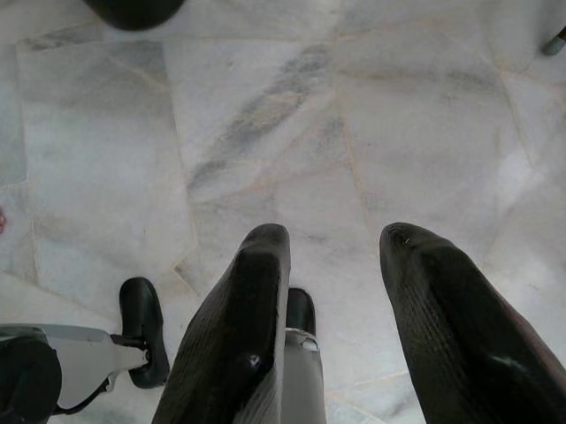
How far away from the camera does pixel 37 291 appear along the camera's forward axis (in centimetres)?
70.3

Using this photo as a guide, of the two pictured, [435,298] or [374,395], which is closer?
[435,298]

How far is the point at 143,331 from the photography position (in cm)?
62.5

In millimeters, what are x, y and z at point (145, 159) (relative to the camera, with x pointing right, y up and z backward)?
(-269, 96, -725)

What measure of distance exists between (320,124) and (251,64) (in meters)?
0.191

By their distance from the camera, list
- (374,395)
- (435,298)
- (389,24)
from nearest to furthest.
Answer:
(435,298), (374,395), (389,24)

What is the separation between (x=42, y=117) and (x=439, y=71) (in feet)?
2.704

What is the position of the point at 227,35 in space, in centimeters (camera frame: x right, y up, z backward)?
(-10.8, 35.5, -74.6)

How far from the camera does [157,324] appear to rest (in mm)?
650

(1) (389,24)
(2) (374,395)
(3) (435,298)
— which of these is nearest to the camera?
(3) (435,298)

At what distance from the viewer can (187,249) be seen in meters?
0.691

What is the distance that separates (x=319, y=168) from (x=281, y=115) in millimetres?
131

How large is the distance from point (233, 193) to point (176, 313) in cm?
24.9

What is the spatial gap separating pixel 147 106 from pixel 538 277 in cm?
82.5

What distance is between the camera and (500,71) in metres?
0.708

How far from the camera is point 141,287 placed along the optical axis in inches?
25.94

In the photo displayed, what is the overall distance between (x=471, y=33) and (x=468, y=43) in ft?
0.078

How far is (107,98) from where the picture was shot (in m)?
0.757

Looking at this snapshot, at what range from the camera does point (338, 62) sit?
0.721 m

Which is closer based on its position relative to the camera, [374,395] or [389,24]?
[374,395]

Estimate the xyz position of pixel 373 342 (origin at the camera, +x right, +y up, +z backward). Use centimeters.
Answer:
(16.7, -24.1, -63.9)

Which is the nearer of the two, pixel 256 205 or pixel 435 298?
pixel 435 298

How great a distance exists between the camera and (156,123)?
73.5 cm
